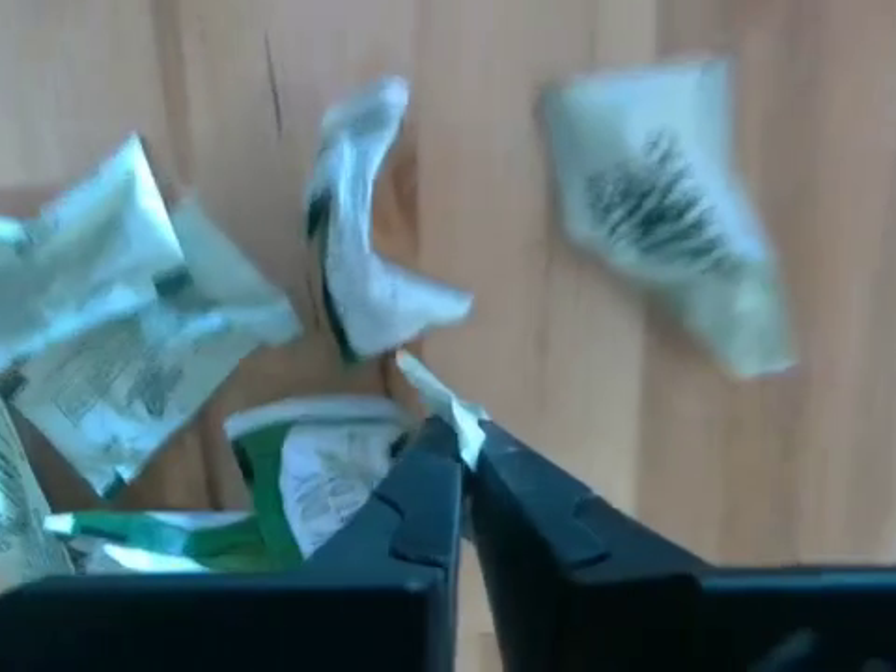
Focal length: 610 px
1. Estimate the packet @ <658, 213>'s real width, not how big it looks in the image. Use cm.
The packet @ <658, 213>: about 3.1 centimetres.
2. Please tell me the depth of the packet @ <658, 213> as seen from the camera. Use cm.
11.1 centimetres or so.
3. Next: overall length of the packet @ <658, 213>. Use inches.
Maybe 2.0 inches.
